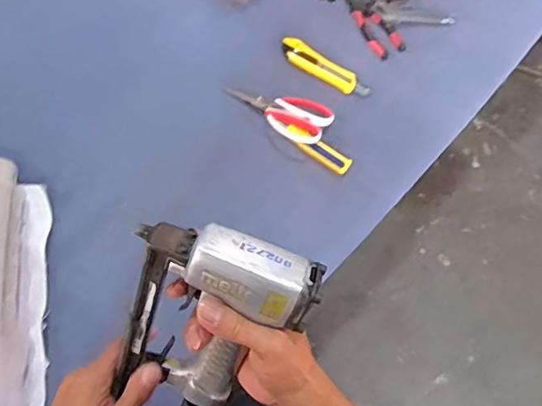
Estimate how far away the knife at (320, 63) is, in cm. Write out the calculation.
Edges: (281, 41), (367, 95)
True span parallel to the image plane ≈ 17.0 cm
Span in the image = sqrt((367 - 281)^2 + (95 - 41)^2) = 102 px
Focal length ≈ 510 px
Depth = focal length * true span / span in the image = 510 * 17.0 / 102 = 85.0 cm
